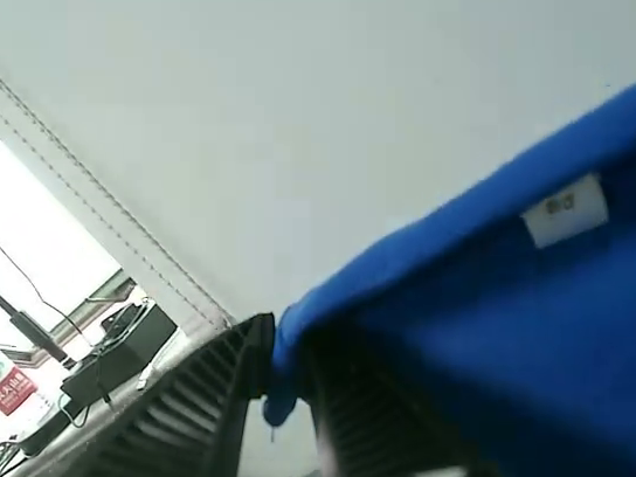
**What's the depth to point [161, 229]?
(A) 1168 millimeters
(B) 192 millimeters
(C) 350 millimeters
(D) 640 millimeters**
(D) 640 millimeters

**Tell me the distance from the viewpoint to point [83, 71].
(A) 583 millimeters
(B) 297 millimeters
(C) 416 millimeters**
(A) 583 millimeters

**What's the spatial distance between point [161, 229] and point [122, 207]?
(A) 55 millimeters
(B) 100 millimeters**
(A) 55 millimeters

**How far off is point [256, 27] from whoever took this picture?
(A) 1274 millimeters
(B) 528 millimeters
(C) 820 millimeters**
(B) 528 millimeters

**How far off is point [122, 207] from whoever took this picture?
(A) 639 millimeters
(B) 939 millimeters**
(A) 639 millimeters

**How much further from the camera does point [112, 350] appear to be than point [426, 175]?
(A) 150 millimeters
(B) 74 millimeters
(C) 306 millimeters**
(A) 150 millimeters

